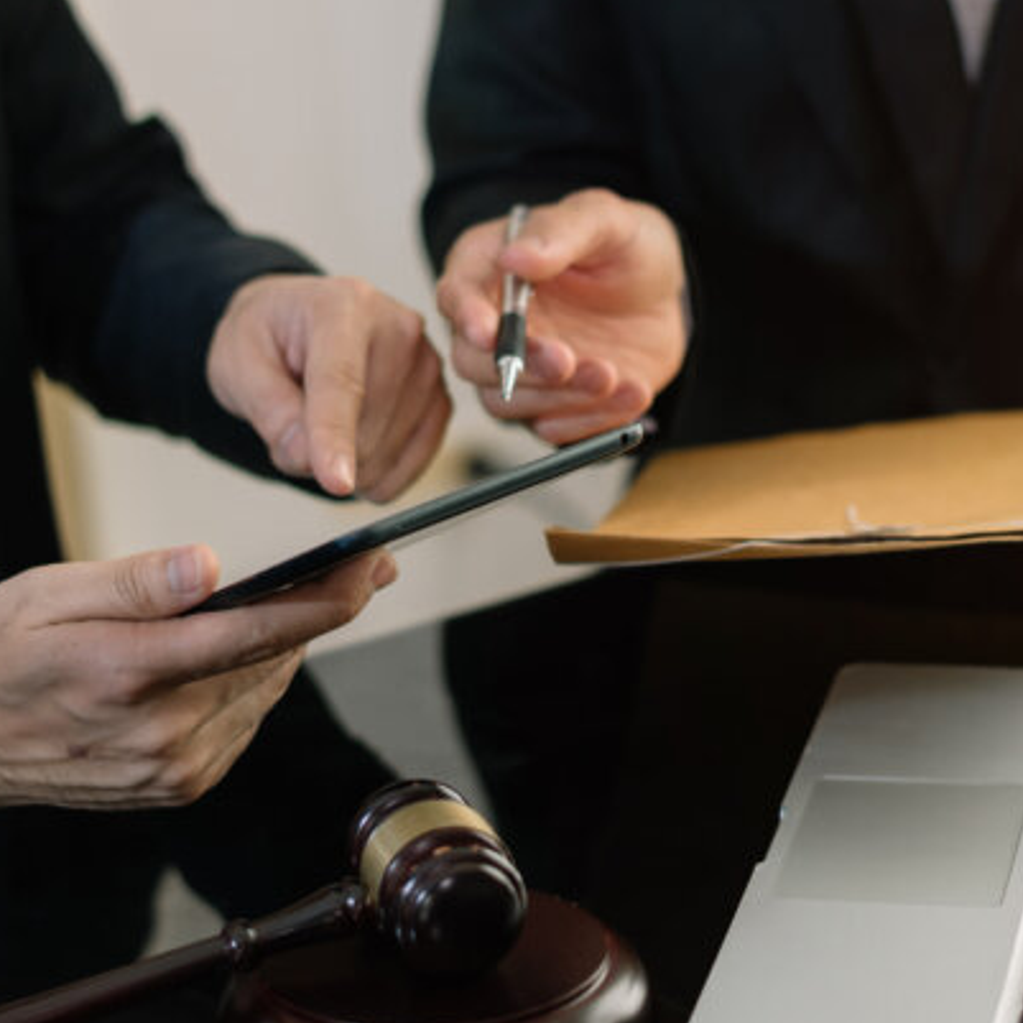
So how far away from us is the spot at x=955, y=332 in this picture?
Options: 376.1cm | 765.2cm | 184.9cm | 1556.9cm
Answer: 184.9cm
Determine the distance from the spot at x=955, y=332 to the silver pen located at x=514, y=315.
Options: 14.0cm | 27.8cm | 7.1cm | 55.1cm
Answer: 55.1cm
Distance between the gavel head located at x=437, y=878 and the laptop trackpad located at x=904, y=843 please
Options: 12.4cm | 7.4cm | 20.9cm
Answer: 20.9cm
